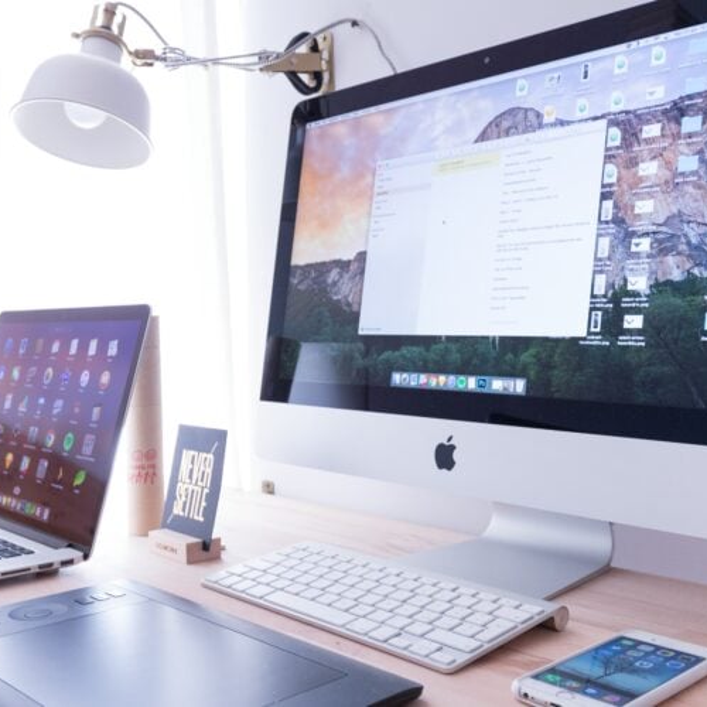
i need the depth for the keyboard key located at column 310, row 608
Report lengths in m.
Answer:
Roughly 0.790 metres from the viewpoint.
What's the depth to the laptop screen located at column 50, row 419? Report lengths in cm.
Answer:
It's about 104.1 centimetres away.
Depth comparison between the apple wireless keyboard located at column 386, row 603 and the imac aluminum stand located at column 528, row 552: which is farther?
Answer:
Looks like the imac aluminum stand.
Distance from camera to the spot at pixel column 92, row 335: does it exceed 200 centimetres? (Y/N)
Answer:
N.
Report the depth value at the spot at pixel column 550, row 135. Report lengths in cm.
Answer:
About 87.6 centimetres.
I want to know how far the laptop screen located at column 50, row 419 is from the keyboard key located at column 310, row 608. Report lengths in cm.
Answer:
Looks like 38.6 centimetres.
